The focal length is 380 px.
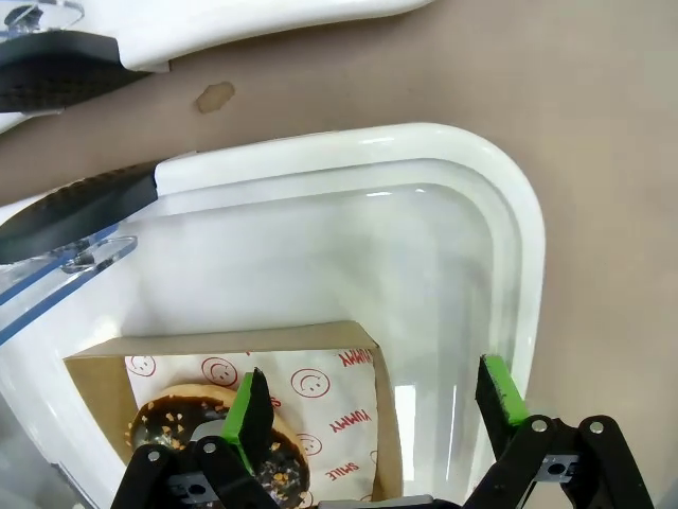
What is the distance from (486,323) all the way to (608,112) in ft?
0.343

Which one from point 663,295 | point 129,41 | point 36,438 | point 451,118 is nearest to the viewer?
point 129,41

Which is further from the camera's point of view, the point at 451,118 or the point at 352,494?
the point at 352,494

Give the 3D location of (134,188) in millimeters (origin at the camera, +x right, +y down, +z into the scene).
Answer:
(-62, -22, 105)

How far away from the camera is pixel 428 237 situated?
138mm

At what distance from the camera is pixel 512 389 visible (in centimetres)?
11.1

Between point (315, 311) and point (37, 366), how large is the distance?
19.2cm

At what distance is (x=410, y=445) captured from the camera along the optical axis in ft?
0.598

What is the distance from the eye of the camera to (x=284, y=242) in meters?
0.144

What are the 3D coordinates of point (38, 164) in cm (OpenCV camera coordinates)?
(-14.6, -4.6, 14.2)

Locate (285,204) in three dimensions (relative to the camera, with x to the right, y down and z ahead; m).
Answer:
(-0.019, -0.020, 0.139)

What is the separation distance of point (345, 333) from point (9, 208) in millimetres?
167

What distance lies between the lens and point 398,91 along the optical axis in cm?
12.9

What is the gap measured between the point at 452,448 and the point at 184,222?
0.558 ft

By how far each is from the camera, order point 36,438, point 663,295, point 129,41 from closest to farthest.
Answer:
1. point 129,41
2. point 663,295
3. point 36,438

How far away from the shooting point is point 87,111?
0.438 ft

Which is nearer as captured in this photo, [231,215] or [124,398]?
[231,215]

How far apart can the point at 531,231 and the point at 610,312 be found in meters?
0.091

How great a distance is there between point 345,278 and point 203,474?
8.9 cm

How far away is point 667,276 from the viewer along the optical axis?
0.150 m

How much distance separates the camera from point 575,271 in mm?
151

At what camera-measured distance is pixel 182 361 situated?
0.159 metres

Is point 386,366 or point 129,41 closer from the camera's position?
point 129,41
